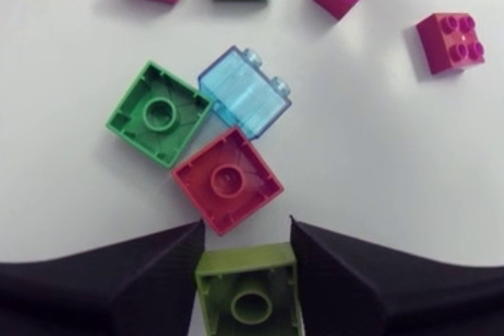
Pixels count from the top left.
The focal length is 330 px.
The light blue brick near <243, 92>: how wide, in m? 0.031 metres
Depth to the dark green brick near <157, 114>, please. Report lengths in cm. 13.0 centimetres
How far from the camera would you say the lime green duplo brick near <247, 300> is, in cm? 9.7 centimetres
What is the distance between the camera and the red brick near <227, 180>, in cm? 12.6 centimetres
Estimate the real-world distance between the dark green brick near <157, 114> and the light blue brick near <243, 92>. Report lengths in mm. 38 millimetres
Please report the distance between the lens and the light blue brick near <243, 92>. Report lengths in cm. 12.0 centimetres
